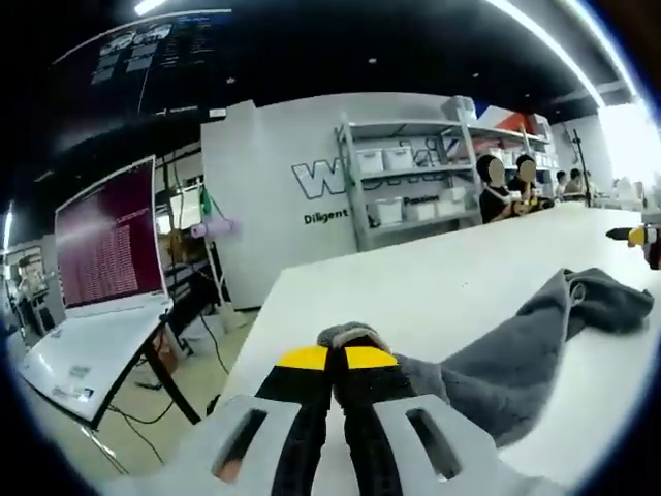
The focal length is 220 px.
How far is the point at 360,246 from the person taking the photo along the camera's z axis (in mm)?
2650

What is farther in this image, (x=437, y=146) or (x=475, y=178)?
(x=437, y=146)

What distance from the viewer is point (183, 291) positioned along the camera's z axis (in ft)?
5.573

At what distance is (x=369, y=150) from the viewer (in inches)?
77.36

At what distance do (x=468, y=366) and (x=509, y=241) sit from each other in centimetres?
69.0

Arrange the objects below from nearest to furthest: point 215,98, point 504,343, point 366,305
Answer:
point 504,343 < point 366,305 < point 215,98

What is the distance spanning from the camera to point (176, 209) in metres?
2.772

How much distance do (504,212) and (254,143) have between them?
2.615 meters

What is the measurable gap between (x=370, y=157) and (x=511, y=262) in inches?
70.88

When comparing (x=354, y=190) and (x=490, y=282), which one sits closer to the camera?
(x=490, y=282)

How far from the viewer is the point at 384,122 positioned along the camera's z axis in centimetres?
197.1

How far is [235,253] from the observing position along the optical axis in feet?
7.976

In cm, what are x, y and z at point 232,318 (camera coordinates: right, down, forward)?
(-109.9, 76.6, 212.3)

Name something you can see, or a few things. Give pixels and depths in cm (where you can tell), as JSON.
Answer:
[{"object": "white tabletop", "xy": [435, 284], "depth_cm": 46.7}, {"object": "purple screen", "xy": [108, 243]}, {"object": "grey terry-cloth towel", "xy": [516, 346]}]

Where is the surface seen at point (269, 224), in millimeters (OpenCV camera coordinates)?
(-762, -276, 2493)

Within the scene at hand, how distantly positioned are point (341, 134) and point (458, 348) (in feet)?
8.268

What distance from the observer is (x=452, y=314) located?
326 mm

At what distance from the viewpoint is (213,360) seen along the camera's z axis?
1.416m
